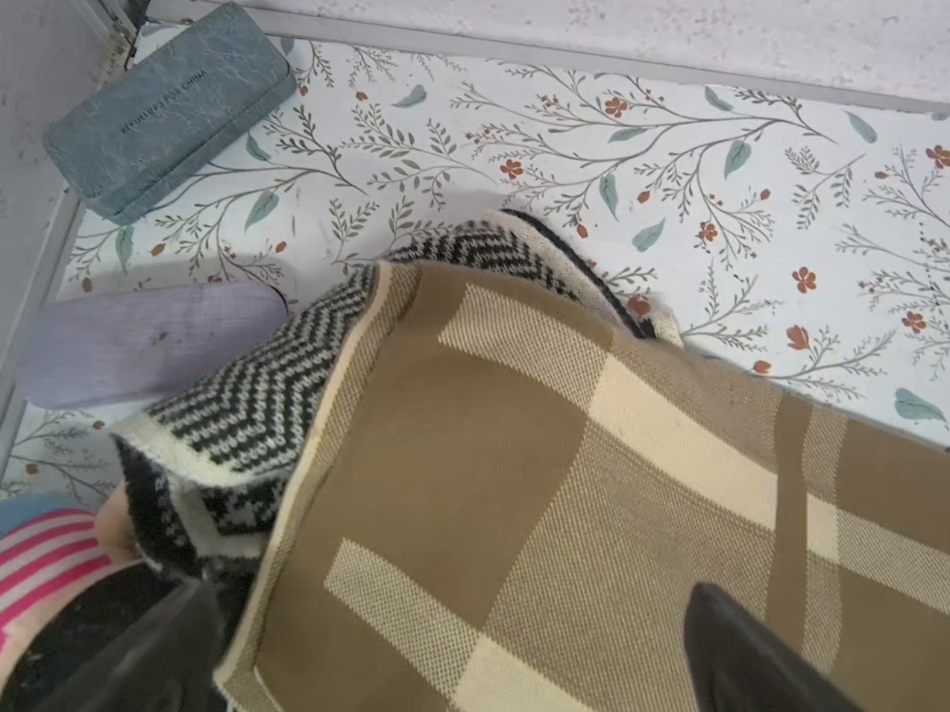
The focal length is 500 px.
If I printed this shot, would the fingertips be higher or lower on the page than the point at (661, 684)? higher
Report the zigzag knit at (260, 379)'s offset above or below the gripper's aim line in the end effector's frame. down 1.3 inches
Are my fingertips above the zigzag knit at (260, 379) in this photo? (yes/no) no
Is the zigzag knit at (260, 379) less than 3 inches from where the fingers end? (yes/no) no
